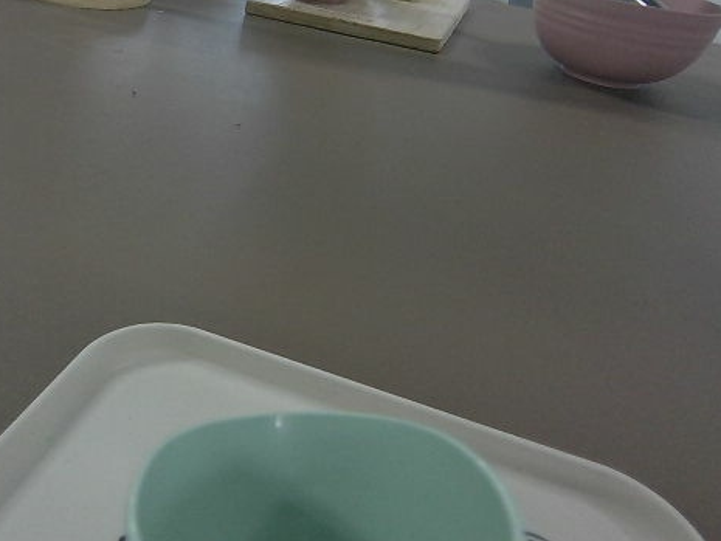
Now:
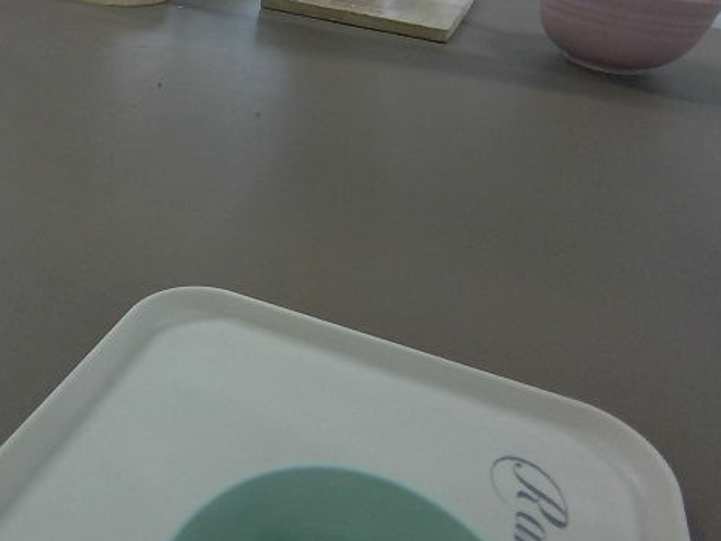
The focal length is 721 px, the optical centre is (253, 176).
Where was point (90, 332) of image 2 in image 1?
[36, 376]
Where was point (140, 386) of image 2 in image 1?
[88, 445]
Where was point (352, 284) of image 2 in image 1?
[337, 318]
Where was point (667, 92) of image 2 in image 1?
[667, 107]
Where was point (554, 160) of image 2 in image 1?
[554, 179]
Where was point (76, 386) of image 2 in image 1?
[11, 447]
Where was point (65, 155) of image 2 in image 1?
[25, 169]
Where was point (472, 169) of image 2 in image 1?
[467, 188]
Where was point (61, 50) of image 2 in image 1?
[30, 54]
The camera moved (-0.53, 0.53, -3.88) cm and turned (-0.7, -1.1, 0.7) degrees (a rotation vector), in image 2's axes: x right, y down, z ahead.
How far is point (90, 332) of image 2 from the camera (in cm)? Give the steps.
In image 1: (36, 376)
Lens distortion: small
Without the rotation = (36, 376) rotated by (0.7, 1.1, -0.7) degrees = (54, 368)
Disparity in x = 54 - 90 = -36 px
Pixels from centre = 54 - 253 = -199 px
Depth = (focal length * move right - pixels from centre * move ahead) / disparity = (721 * (-0.53) - (-199) * (-3.88)) / (-36) = (-382.13 - 772.12) / (-36) = -1154.25 / (-36) = 32.1 cm
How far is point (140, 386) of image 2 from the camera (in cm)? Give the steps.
In image 1: (88, 445)
Lens distortion: small
Without the rotation = (88, 445) rotated by (0.7, 1.1, -0.7) degrees = (106, 436)
Disparity in y = 436 - 386 = 50 px
Pixels from centre = 436 - 176 = 260 px
Depth = (focal length * move down - pixels from centre * move ahead) / disparity = (721 * 0.53 - 260 * (-3.88)) / 50 = (382.13 - (-1008.8)) / 50 = 1390.93 / 50 = 27.8 cm
